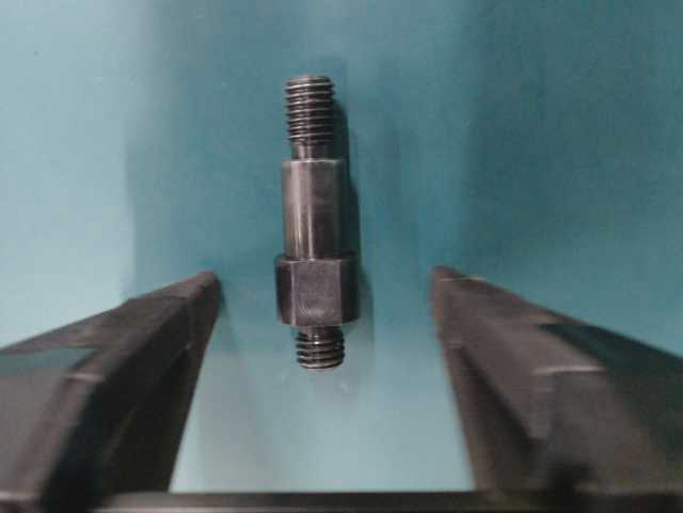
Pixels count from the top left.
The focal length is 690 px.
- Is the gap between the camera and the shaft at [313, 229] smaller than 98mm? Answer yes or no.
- no
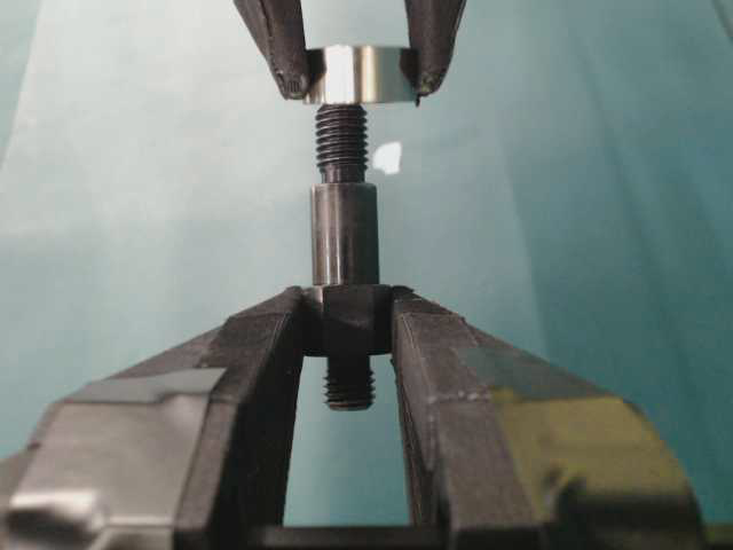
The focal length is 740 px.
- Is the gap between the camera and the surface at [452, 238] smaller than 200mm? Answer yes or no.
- no
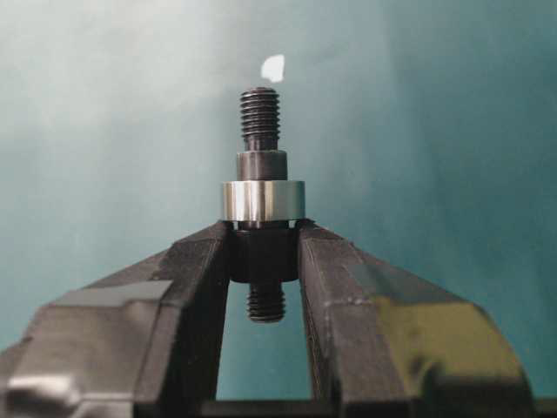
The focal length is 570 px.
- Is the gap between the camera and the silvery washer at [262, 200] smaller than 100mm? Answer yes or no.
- no
